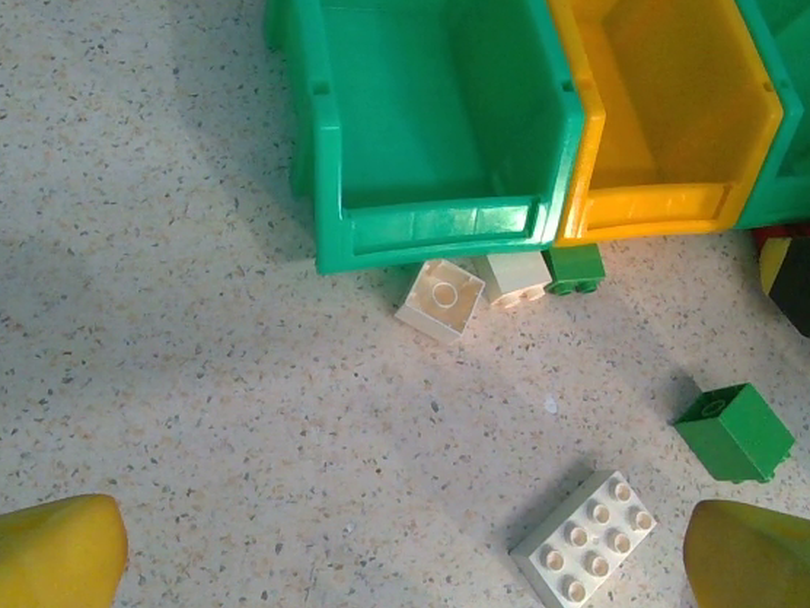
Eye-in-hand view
[request] lateral offset of the white lego at <580, 544> from the gripper fingers?
[reply] right: 8.0 centimetres
[request] Test item: indicate whether the yellow bin at <683, 111> is located left or right of the gripper.
[reply] right
[request] With respect to the gripper, is the green lego at <730, 427> located on the left or on the right?
[reply] right
[request] by how far is the white lego at <580, 544> above or below the gripper axis in the wrist cam image
[reply] down: 13.2 centimetres
[request] Compute the distance along the gripper's forward axis from the finger tips to the green lego at <730, 427>.
[reply] ~16.3 centimetres
